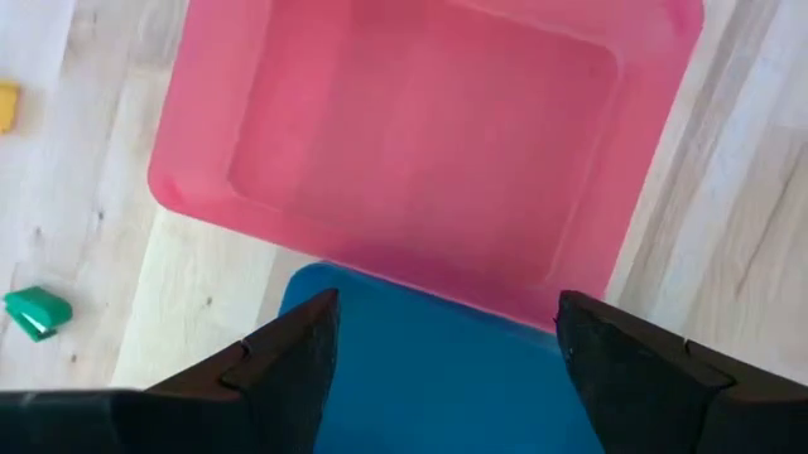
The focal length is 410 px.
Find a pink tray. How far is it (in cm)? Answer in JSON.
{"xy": [410, 136], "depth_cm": 27.7}
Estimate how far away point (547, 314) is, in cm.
27.7
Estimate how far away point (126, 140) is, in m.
0.289
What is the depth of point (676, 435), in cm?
6.5
